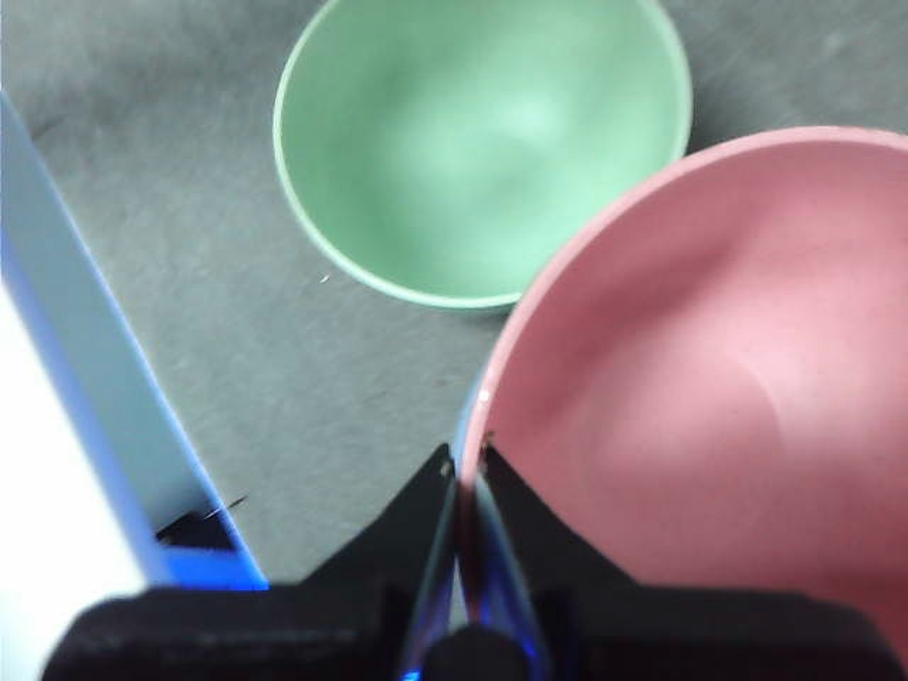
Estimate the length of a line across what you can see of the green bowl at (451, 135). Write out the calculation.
Physical size ≈ 14.4 cm
Opposite edges: (275, 153), (681, 153)
Size in the image = 681 - 275 = 406 px
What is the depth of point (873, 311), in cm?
16.7
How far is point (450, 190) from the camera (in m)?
0.29
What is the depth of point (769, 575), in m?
0.17
